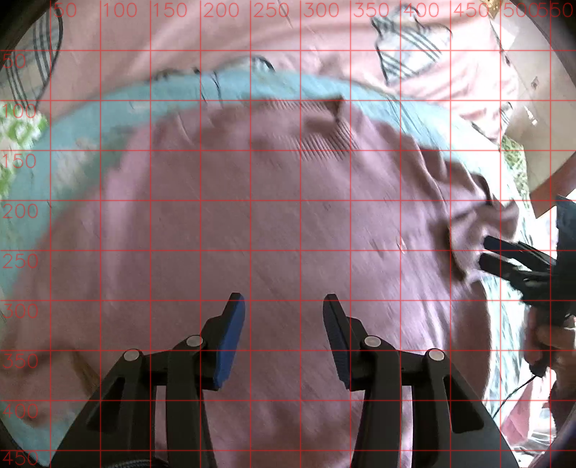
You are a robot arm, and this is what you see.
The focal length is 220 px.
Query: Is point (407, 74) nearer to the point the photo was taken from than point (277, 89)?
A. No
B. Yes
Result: A
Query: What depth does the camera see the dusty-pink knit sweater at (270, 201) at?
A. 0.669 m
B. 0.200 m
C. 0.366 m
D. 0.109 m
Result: B
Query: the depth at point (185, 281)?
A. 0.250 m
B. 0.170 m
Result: B
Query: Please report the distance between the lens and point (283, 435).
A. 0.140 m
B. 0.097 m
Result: A
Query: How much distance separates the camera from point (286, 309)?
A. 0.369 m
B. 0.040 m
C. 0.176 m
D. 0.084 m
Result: C
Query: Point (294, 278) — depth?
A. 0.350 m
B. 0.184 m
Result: B
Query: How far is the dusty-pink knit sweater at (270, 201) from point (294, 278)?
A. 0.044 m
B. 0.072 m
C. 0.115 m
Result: B
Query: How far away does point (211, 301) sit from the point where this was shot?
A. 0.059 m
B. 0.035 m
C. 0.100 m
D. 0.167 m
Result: D
